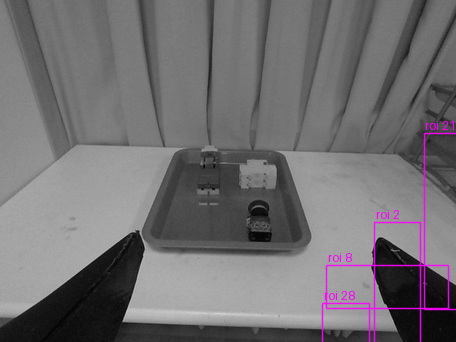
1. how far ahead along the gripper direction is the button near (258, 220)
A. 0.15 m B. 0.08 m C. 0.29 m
C
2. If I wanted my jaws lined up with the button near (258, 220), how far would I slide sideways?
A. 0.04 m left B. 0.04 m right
B
